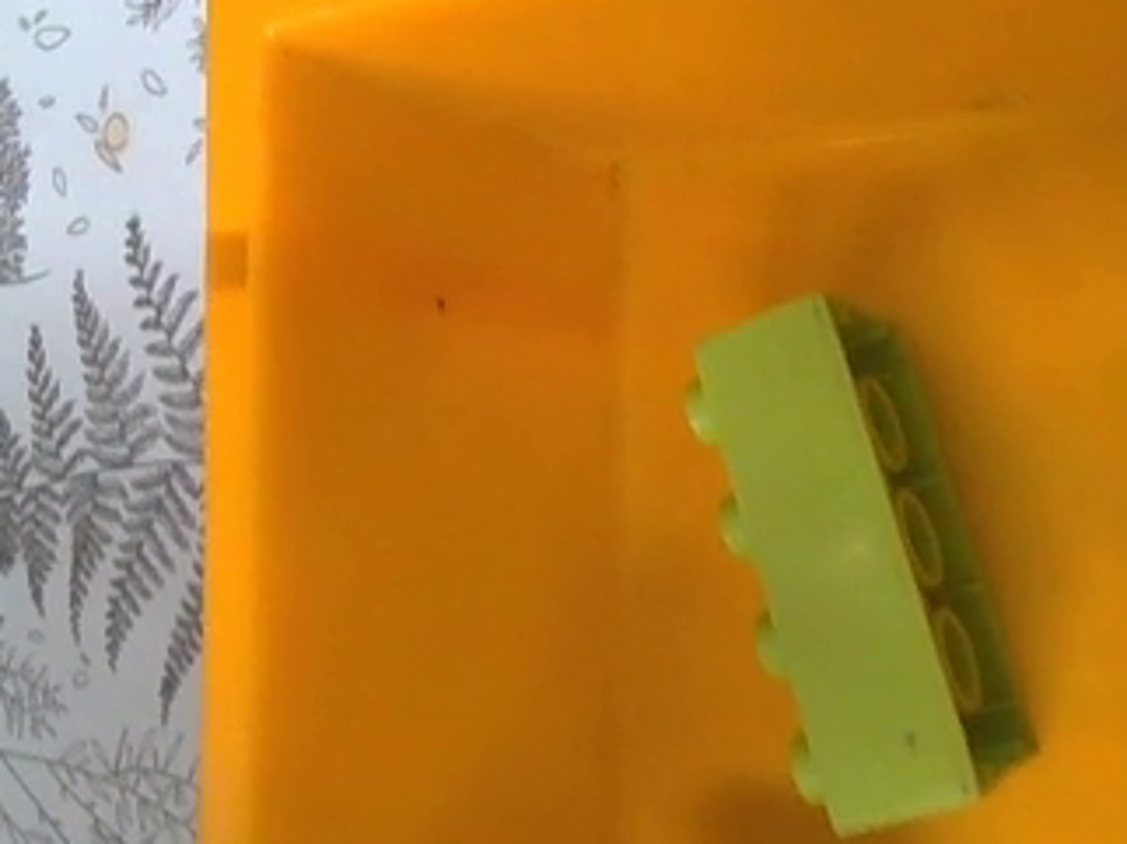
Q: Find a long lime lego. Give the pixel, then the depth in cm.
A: (855, 565), 16.4 cm
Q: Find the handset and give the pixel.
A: Not found
